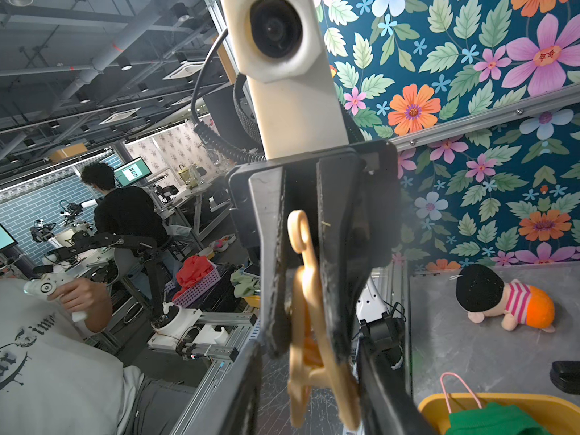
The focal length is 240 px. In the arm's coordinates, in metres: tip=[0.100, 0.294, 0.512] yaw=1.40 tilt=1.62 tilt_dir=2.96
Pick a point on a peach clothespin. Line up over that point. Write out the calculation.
Peach clothespin: pixel (304, 294)
Where the gripper would land: (304, 350)
Error right in the image ≈ 0.008 m
Error up in the image ≈ 0.002 m
Image right, in the arm's axes = (cos(yaw), sin(yaw)) = (cos(1.40), sin(1.40)) = (0.170, 0.985)
Image up, in the arm's axes = (-sin(yaw), cos(yaw)) = (-0.985, 0.170)
Move = error right * image right + error up * image up = 0.008 * (0.170, 0.985) + 0.002 * (-0.985, 0.170) = (-0.001, 0.008) m
Target = tip + move = (0.100, 0.294) + (-0.001, 0.008) = (0.099, 0.302) m
Distance to move = sqrt((-0.001)^2 + 0.008^2) = 0.008 m
Already lined up (within 0.02 m)? 0.008 < 0.02, so yes
